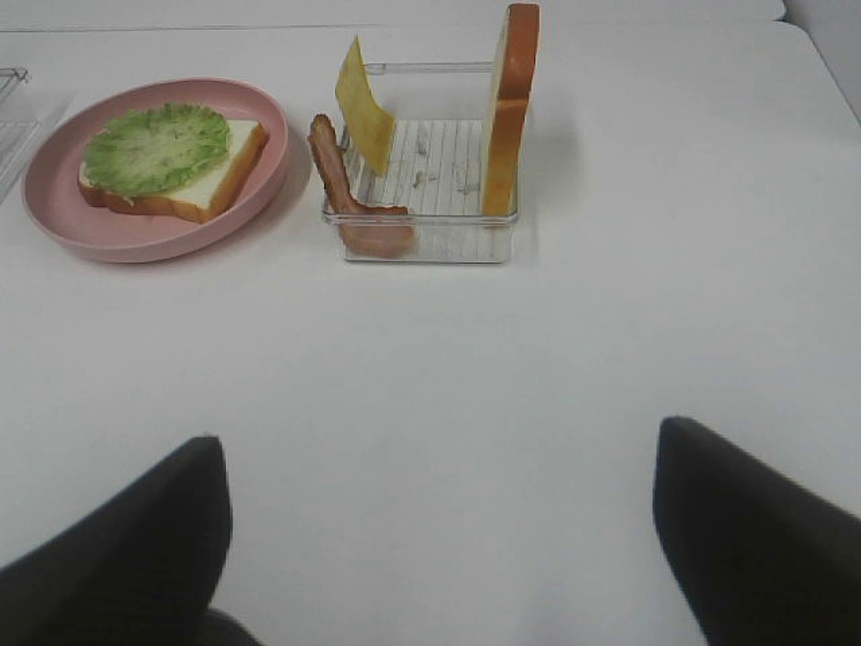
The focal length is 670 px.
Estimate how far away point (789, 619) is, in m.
0.081
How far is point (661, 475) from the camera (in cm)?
11.8
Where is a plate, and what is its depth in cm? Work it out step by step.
Position in the image: (97, 234)
Opposite edges: (30, 214), (287, 128)
Span in pixels = sqrt((287 - 30)^2 + (214 - 128)^2) = 271 px
Actual span: about 20.0 cm
Distance from the camera = focal length * actual span / span in pixels = 670 * 20.0 / 271 = 49.4 cm
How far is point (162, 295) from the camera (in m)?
0.477
